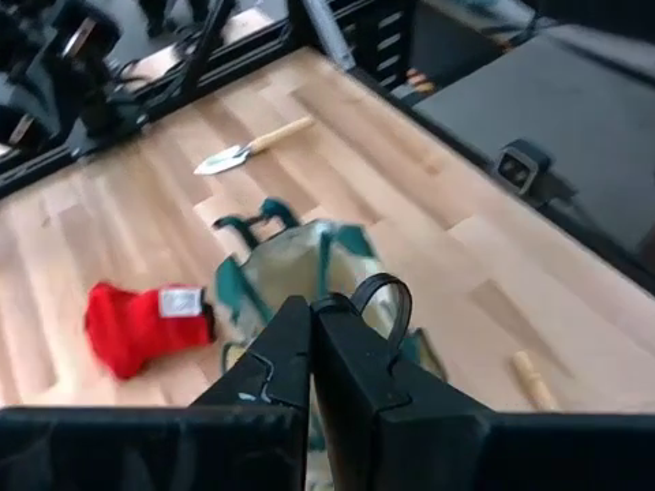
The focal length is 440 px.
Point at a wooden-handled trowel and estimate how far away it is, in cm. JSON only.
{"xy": [232, 156], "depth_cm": 62.6}
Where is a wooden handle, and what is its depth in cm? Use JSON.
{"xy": [265, 141], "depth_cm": 62.8}
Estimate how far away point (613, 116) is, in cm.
172.9
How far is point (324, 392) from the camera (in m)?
0.089
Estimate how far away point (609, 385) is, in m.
0.383
